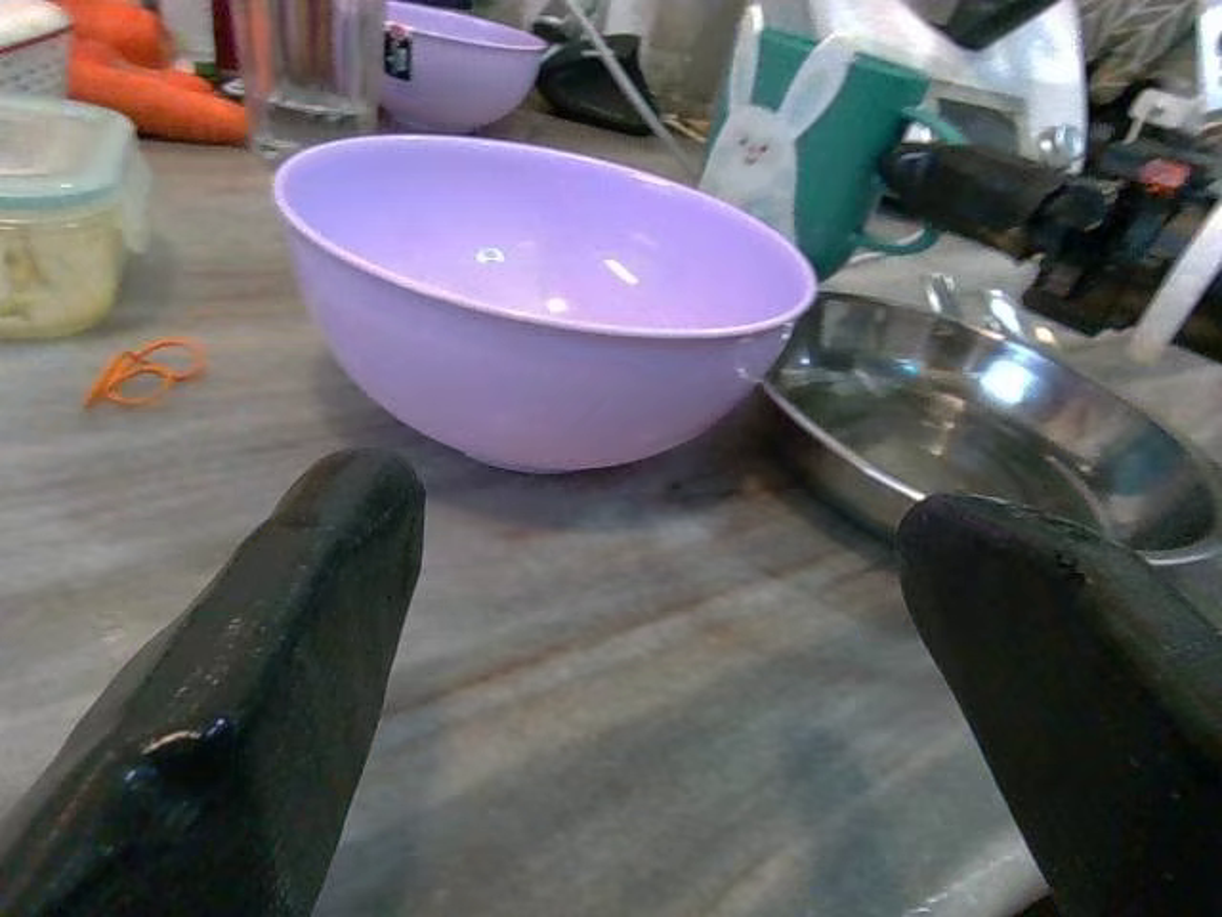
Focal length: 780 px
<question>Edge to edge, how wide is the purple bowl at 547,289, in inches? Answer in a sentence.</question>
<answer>In reality, the purple bowl at 547,289 is 4.5 in wide.</answer>
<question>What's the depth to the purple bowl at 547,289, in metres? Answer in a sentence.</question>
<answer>The purple bowl at 547,289 sits 0.262 m from the camera.</answer>
